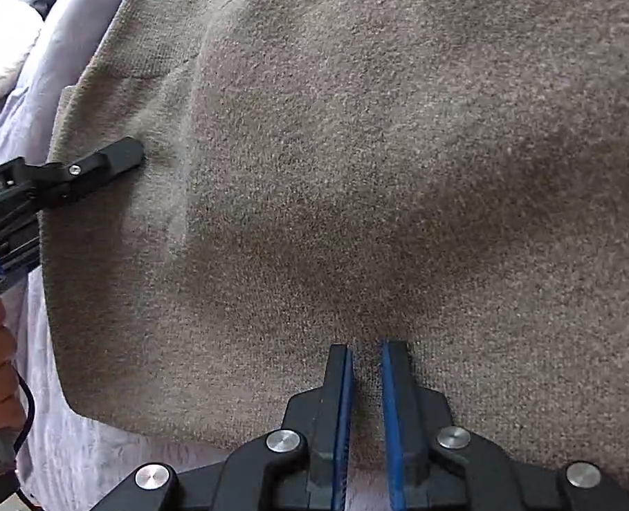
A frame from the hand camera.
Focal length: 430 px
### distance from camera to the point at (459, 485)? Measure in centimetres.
6.6 cm

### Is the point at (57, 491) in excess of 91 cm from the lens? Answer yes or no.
no

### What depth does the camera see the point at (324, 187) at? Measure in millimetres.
114 mm

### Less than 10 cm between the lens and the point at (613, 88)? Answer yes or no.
yes

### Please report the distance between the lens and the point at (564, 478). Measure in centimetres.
6.0 cm

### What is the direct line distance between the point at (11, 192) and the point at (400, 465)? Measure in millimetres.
160 mm

